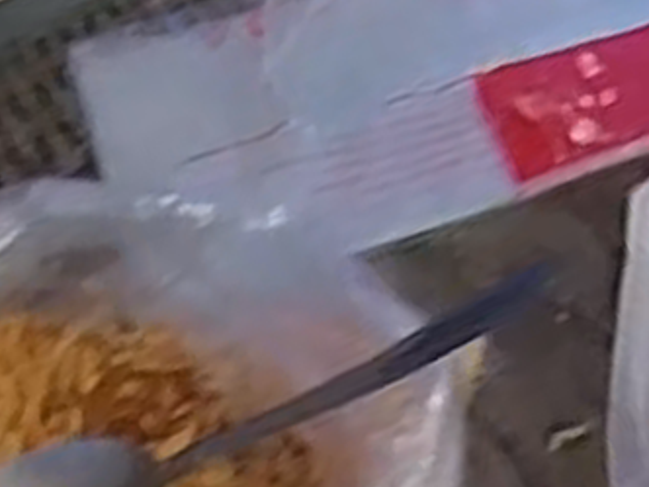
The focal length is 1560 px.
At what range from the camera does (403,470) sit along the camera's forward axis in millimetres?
353

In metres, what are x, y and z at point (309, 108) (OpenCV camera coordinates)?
(-0.005, -0.043, 0.499)

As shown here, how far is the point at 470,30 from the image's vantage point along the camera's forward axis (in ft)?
1.674

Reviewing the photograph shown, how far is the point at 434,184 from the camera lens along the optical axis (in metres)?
0.483

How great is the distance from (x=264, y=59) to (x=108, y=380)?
138 millimetres

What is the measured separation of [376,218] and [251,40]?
7.8 cm

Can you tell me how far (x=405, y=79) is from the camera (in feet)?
1.653

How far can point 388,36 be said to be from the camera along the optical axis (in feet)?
1.676

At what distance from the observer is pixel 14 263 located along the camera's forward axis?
383mm

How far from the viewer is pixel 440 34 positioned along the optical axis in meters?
0.510

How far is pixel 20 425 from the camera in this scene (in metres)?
0.416

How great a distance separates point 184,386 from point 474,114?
14.5cm

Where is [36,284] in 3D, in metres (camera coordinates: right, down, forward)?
(-0.070, 0.010, 0.387)

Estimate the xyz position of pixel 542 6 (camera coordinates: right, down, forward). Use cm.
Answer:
(7.3, -7.9, 51.4)

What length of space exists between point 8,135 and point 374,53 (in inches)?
4.80

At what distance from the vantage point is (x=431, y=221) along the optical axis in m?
0.477

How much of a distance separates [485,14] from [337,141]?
0.223ft
